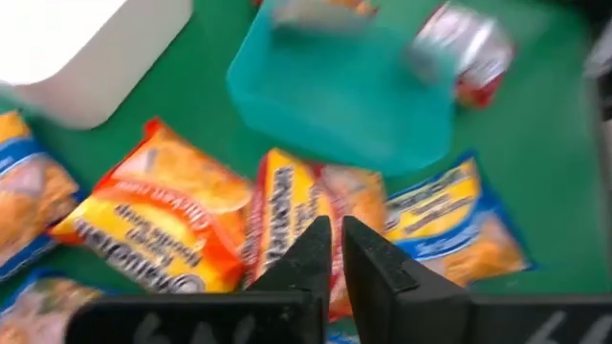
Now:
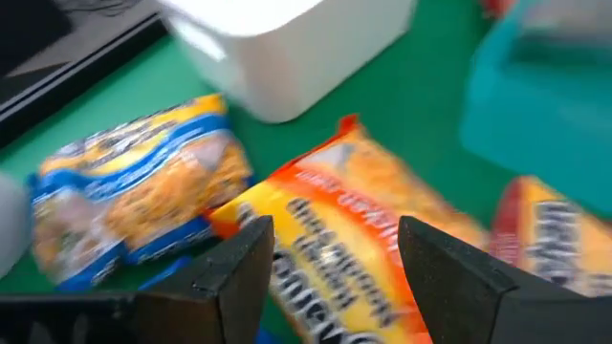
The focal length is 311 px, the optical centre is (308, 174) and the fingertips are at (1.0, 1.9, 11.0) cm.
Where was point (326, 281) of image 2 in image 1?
[153, 253]
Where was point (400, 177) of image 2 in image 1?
[195, 165]
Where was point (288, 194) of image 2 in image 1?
[112, 202]
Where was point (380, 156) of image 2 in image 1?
[179, 151]
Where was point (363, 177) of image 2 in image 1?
[167, 173]
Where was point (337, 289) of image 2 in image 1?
[161, 255]
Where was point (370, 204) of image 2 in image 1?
[174, 193]
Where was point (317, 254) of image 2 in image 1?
[144, 238]
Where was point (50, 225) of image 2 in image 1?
out of view
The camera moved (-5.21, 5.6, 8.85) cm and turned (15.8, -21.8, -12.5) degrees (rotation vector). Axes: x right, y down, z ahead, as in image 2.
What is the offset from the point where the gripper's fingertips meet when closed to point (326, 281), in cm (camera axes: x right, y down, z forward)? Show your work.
Match in image 1: (153, 253)
Lens distortion: small
Corrected for the turn = (153, 253) rotated by (-15.8, 21.8, 12.5) degrees = (253, 314)
Disparity in x = 253 - 326 = -73 px
Pixels from centre = 253 - 308 = -55 px
Depth = (focal length * move right - pixels from centre * move ahead) / disparity = (311 * (-5.21) - (-55) * 8.85) / (-73) = (-1620.31 - (-486.75)) / (-73) = -1133.56 / (-73) = 15.5 cm
Right of the camera = (x - centre x) * depth / focal length = (326 - 308) * 15.5 / 311 = 0.9 cm
Down from the camera = (y - centre y) * depth / focal length = (281 - 174) * 15.5 / 311 = 5.3 cm
Offset = (right, down, depth) - fingertips = (0.9, 5.3, 15.5) - (1.0, 1.9, 11.0) = (-0.1, 3.4, 4.5) cm
Is that point where the fingertips would close? no
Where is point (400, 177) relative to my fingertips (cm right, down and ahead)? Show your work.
Match in image 1: (195, 165)
Lens distortion: small
Corrected for the turn = (195, 165) rotated by (-15.8, 21.8, 12.5) degrees = (312, 240)
Disparity in x = 312 - 400 = -88 px
Pixels from centre = 312 - 308 = 4 px
Depth = (focal length * move right - pixels from centre * move ahead) / disparity = (311 * (-5.21) - 4 * 8.85) / (-88) = (-1620.31 - 35.4) / (-88) = -1655.71 / (-88) = 18.8 cm
Right of the camera = (x - centre x) * depth / focal length = (400 - 308) * 18.8 / 311 = 5.6 cm
Down from the camera = (y - centre y) * depth / focal length = (177 - 174) * 18.8 / 311 = 0.2 cm
Offset = (right, down, depth) - fingertips = (5.6, 0.2, 18.8) - (1.0, 1.9, 11.0) = (4.6, -1.7, 7.8) cm
Is that point where the fingertips would close? no
